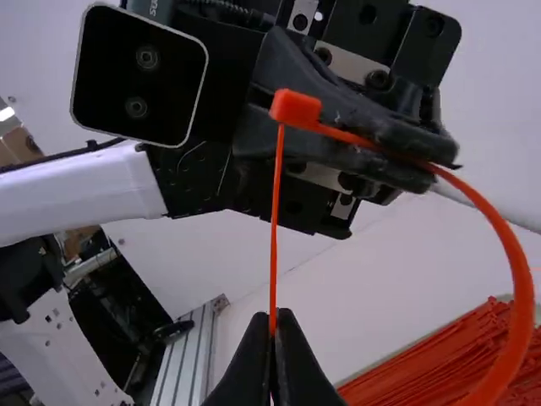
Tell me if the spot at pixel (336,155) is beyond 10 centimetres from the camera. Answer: Nope.
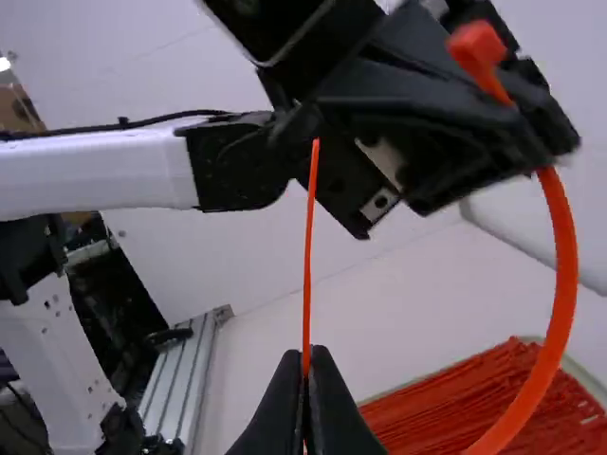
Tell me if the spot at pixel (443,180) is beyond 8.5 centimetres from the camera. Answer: Yep.
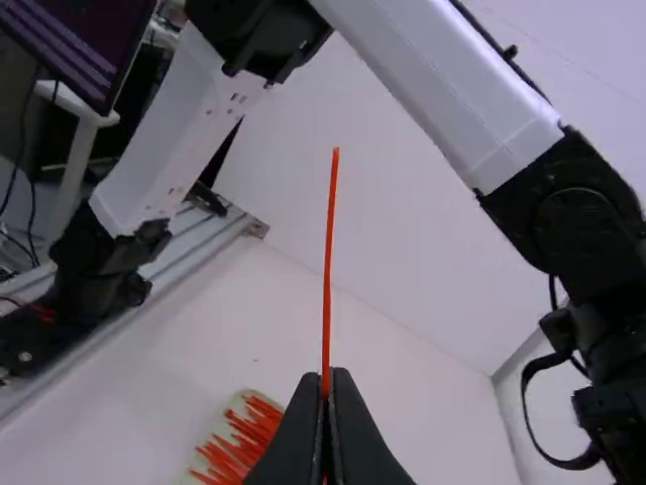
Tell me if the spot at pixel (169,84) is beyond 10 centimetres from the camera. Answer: Yep.
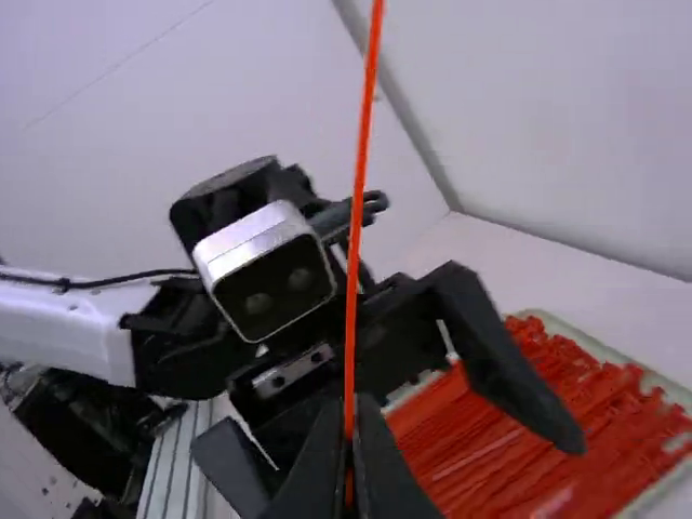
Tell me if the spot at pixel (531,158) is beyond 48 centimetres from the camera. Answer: Yep.
